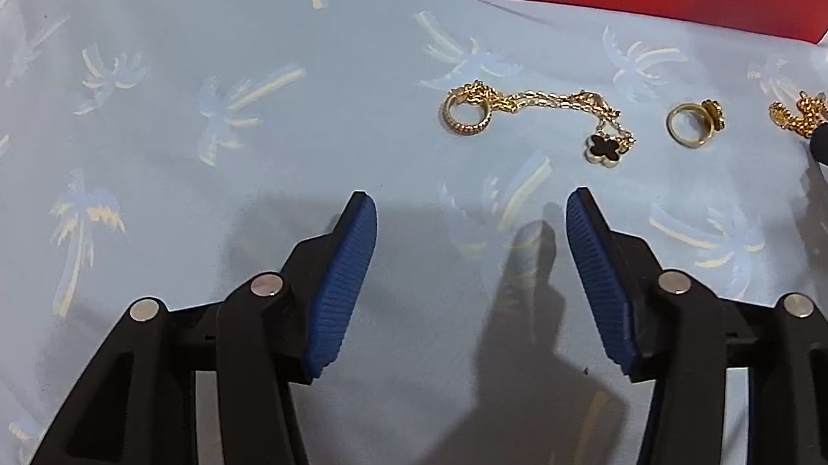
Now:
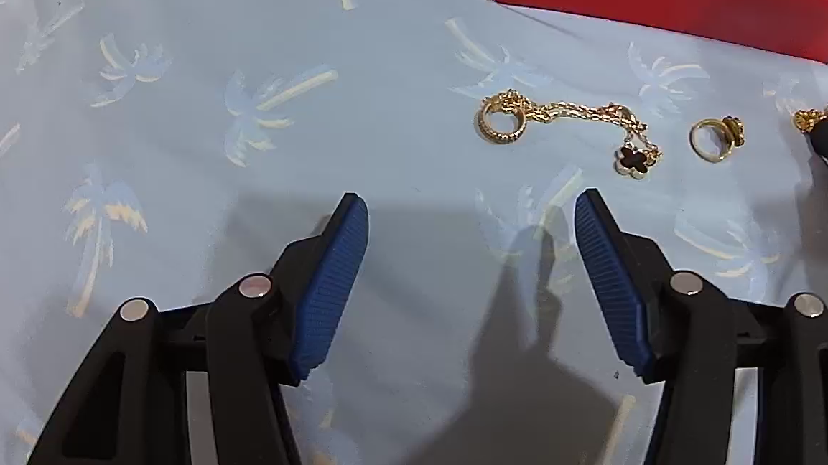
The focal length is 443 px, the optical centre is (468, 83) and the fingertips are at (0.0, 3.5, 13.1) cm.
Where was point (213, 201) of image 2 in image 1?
[186, 201]
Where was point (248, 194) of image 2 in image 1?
[219, 193]
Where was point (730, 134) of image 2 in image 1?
[710, 118]
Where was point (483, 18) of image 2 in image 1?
[453, 10]
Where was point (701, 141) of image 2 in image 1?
[678, 127]
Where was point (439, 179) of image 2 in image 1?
[403, 172]
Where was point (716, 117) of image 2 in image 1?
[695, 101]
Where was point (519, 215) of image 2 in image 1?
[483, 206]
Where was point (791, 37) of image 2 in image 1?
[777, 18]
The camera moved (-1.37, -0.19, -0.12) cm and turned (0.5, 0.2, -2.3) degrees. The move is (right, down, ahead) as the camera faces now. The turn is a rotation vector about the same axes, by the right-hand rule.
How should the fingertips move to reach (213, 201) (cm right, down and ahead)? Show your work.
Match in image 1: (186, 201)
Lens distortion: too large to triangulate
Depth by eye ≈ 12.6 cm
Right of the camera ≈ -8.5 cm
Down from the camera ≈ 3.9 cm
From the fingertips = (right, down, depth) - fingertips = (-8.5, 3.9, 12.6) - (0.0, 3.5, 13.1) = (-8.5, 0.4, -0.5) cm
If I closed now, would that point be between the fingertips? no
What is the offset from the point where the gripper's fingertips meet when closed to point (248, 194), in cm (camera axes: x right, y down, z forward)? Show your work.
Match in image 1: (219, 193)
Lens distortion: too large to triangulate
Depth by eye ≈ 13.0 cm
Right of the camera ≈ -7.3 cm
Down from the camera ≈ 3.7 cm
From the fingertips = (right, down, depth) - fingertips = (-7.3, 3.7, 13.0) - (0.0, 3.5, 13.1) = (-7.3, 0.2, -0.1) cm
If I closed now, would that point be between the fingertips? no
